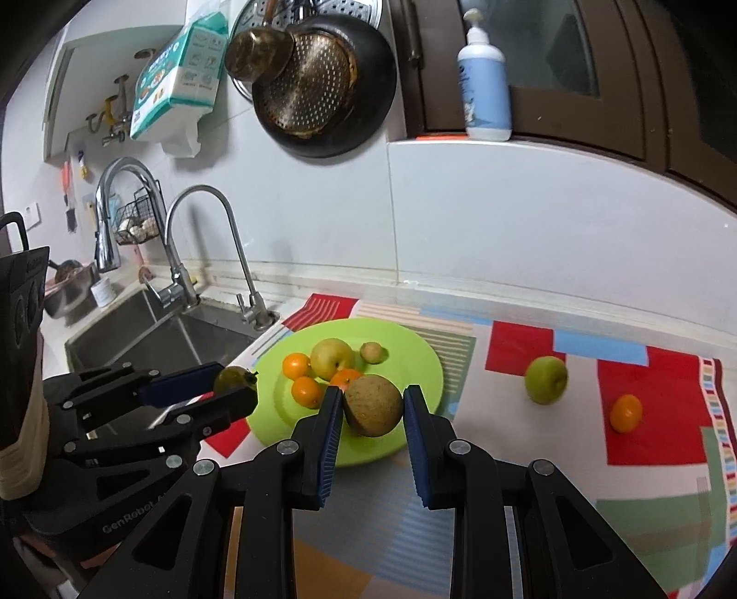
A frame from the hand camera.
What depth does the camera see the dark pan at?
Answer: Maybe 25.9 cm.
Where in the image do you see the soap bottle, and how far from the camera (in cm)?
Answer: column 484, row 83, 22.8 cm
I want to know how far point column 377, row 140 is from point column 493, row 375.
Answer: Straight line: 32.5 cm.
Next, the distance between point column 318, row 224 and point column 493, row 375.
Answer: Approximately 33.8 cm.
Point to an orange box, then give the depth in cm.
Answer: No orange box in view, so I can't say.
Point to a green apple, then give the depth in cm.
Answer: column 546, row 379, 23.8 cm
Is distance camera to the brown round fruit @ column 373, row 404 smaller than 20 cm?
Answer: Yes.
